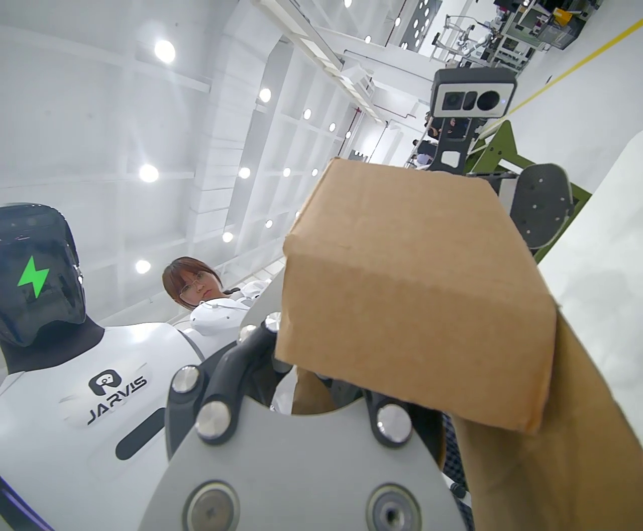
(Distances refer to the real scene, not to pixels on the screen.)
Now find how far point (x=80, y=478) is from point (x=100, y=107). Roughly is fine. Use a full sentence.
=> In the real scene, point (x=100, y=107) and point (x=80, y=478) are separated by 379 cm, point to point.
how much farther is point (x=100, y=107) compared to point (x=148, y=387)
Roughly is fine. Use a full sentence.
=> The distance from the camera to point (x=100, y=107) minus the distance to point (x=148, y=387) comes out to 228 cm.
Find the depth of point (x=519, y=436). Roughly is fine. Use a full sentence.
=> Point (x=519, y=436) lies at roughly 6 cm from the camera.
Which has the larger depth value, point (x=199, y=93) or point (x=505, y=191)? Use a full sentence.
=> Of the two, point (x=199, y=93) and point (x=505, y=191), the farther is point (x=199, y=93).
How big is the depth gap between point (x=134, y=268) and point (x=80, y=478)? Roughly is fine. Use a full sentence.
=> Relative to the camera, point (x=134, y=268) is deeper than point (x=80, y=478) by 356 cm.
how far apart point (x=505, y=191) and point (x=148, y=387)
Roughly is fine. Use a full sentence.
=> The vector from point (x=505, y=191) to point (x=148, y=387) has a length of 44 cm.
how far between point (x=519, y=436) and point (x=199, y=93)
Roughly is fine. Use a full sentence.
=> The 3D distance between point (x=519, y=436) and point (x=199, y=93) comes to 443 cm.
